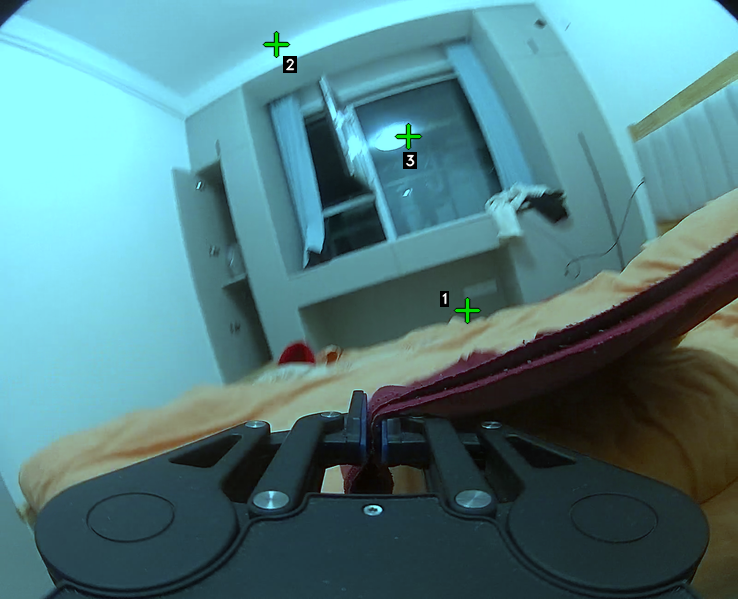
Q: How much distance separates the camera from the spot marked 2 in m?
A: It's roughly 2.01 metres from the lens.
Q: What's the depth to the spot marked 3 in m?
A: The depth is 2.78 metres.
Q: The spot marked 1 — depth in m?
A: Estimated at 2.57 metres.
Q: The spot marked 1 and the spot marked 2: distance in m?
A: Estimated: 2.68 metres.
